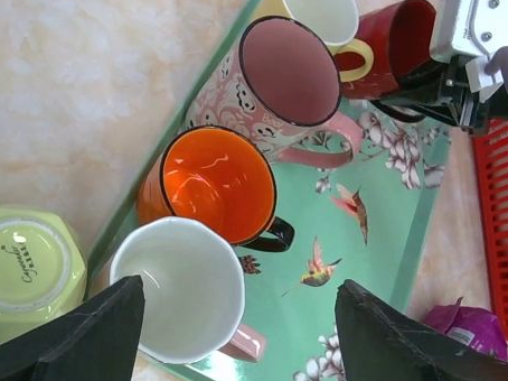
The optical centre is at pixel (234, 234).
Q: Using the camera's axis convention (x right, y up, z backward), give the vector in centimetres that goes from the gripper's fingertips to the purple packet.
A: (23.6, -7.2, -28.1)
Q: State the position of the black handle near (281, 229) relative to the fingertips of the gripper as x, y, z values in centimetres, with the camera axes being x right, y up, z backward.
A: (3.5, 2.3, -18.6)
